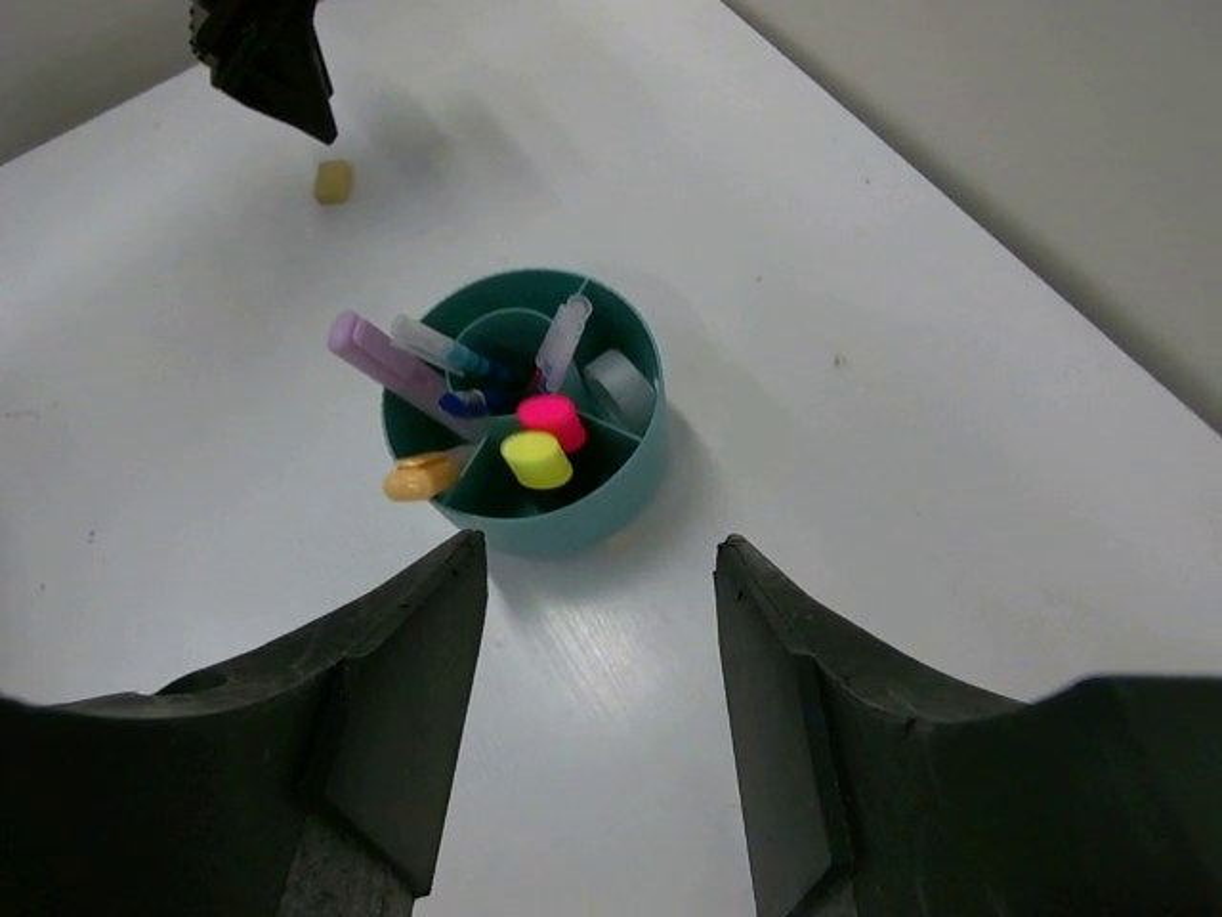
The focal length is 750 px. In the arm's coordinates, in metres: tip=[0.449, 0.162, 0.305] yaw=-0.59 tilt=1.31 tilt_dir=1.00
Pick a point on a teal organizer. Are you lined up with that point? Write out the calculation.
Teal organizer: at (499, 316)
Going straight down, the gripper lands at: (663, 709)
Gap right in the picture ~ -0.075 m
Gap up in the picture ~ 0.178 m
Picture right, in the arm's axes = (cos(yaw), sin(yaw)) = (cos(-0.59), sin(-0.59)) = (0.831, -0.556)
Picture up, in the arm's axes = (-sin(yaw), cos(yaw)) = (0.556, 0.831)
Move = gap right * picture right + gap up * picture up = -0.075 * (0.831, -0.556) + 0.178 * (0.556, 0.831) = (0.037, 0.190) m
New position = tip + move = (0.449, 0.162) + (0.037, 0.190) = (0.486, 0.352) m
Distance to move = sqrt(0.037**2 + 0.190**2) = 0.194 m
Lined up (within 0.02 m)? 0.194 >= 0.02, so no
